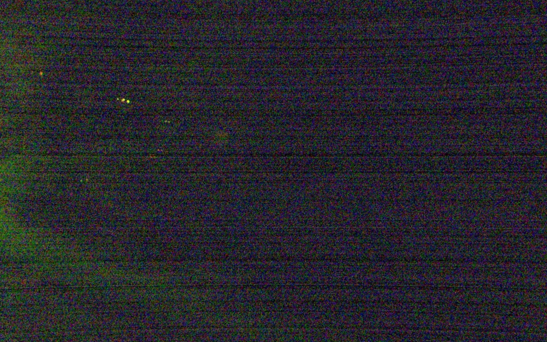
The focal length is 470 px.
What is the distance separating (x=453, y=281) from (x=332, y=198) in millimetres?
1959

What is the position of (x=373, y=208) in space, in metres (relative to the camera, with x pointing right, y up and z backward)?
(1.27, -0.46, -5.94)

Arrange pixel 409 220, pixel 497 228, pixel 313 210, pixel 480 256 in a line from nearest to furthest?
pixel 313 210
pixel 480 256
pixel 497 228
pixel 409 220

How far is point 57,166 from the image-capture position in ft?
29.8

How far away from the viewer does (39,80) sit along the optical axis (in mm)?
10127

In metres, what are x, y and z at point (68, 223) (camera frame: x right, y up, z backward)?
(-3.84, -0.95, -8.75)

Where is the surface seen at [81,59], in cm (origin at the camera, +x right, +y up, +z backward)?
(-388, 216, -950)

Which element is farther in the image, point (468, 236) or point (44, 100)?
point (44, 100)

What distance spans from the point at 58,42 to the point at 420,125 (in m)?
8.52

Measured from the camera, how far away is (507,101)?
5791mm

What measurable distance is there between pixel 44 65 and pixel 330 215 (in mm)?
8525

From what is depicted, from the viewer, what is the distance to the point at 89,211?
9249 millimetres

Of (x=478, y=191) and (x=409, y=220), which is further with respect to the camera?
(x=409, y=220)

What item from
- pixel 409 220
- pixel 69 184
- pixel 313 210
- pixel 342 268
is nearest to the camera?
pixel 313 210

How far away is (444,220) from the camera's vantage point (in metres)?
6.35

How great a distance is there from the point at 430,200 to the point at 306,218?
1.68 meters

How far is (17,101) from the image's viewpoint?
35.7 ft

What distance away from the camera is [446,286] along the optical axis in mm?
5531

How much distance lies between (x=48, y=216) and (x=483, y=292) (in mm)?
8013

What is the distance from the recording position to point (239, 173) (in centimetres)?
495

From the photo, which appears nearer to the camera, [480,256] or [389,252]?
[480,256]

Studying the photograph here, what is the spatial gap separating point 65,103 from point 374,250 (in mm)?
7907

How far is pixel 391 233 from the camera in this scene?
7189 millimetres
